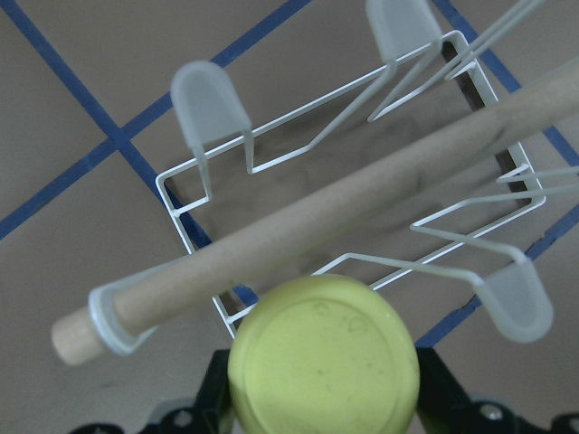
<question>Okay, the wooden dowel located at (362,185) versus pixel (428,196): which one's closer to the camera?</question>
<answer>The wooden dowel located at (362,185).</answer>
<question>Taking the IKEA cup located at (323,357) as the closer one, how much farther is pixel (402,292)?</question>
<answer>Approximately 15.5 cm.</answer>
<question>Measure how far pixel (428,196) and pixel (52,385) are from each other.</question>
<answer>Approximately 27.9 cm.</answer>
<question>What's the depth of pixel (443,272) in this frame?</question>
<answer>Approximately 28.7 cm.</answer>
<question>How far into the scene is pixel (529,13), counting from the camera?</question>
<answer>Approximately 29.2 cm.</answer>
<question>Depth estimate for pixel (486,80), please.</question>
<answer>Approximately 27.9 cm.</answer>
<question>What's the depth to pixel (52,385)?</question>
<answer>Approximately 27.4 cm.</answer>
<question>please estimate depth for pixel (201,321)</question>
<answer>Approximately 27.9 cm.</answer>
